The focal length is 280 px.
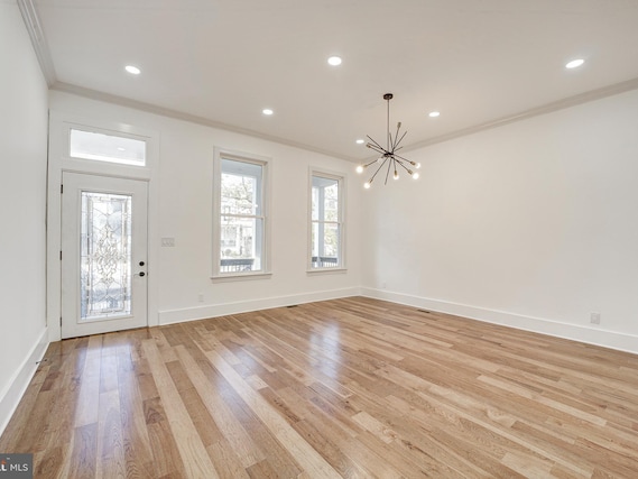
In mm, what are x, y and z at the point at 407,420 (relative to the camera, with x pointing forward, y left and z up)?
(1968, -612, -1258)

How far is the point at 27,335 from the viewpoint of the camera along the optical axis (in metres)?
2.47

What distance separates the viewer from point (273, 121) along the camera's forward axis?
4517 millimetres

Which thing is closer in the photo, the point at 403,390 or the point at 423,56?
the point at 403,390

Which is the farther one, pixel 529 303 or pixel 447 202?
pixel 447 202

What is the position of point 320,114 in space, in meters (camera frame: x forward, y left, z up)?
(4.27, -0.01, 1.89)

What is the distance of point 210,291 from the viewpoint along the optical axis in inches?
176

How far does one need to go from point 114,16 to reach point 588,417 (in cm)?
491

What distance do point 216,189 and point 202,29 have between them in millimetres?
2358

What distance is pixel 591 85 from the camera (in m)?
3.43

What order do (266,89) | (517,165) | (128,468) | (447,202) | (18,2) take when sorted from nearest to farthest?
(128,468) → (18,2) → (266,89) → (517,165) → (447,202)

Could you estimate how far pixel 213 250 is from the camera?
4513mm

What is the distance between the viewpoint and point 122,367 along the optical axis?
269 cm

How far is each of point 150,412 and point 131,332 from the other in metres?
2.15

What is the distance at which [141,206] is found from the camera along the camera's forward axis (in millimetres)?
3901

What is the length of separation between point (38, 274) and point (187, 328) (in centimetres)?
174

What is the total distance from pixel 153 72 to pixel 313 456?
3.98 m

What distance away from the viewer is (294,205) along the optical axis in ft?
18.1

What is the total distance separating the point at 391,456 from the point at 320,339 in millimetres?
1972

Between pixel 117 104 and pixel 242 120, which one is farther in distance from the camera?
pixel 242 120

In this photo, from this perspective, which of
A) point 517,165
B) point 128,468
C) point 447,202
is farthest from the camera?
point 447,202

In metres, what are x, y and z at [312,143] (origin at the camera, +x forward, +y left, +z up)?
(5.51, 0.15, 1.89)

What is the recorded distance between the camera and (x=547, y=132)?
13.0 feet
